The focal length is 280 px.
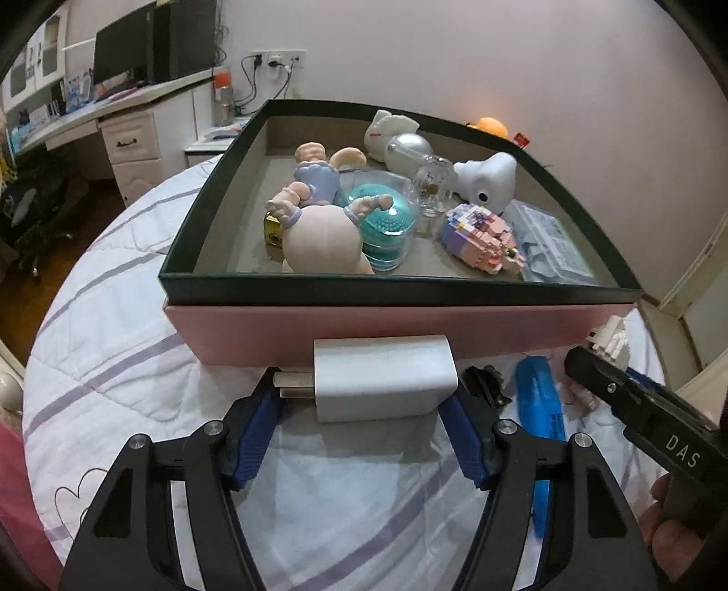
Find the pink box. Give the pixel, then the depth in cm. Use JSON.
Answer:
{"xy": [319, 323], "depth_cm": 9.3}

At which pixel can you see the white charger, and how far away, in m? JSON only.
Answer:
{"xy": [385, 378], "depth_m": 0.089}

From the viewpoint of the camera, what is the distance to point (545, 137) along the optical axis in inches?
37.30

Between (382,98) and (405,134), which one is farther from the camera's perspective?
(382,98)

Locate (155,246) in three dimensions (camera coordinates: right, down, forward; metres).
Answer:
(-0.134, -0.035, 0.149)

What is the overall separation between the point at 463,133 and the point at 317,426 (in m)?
0.30

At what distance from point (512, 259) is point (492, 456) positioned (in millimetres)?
140

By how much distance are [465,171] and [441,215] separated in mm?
67

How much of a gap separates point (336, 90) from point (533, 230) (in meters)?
1.17

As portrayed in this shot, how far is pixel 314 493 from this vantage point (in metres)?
0.09

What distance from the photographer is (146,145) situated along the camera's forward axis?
646 millimetres

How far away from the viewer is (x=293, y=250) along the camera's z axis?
0.12 metres

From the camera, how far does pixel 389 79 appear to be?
35.18 inches

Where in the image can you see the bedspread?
[114, 355]

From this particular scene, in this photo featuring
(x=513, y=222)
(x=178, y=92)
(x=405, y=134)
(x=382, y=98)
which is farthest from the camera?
(x=382, y=98)

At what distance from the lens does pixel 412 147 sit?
0.21 meters

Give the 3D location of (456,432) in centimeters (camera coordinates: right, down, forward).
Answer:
(3.4, 4.6, 8.6)

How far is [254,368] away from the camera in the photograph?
0.384ft

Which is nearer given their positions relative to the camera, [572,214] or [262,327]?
[262,327]

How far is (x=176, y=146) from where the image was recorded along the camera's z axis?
760 millimetres
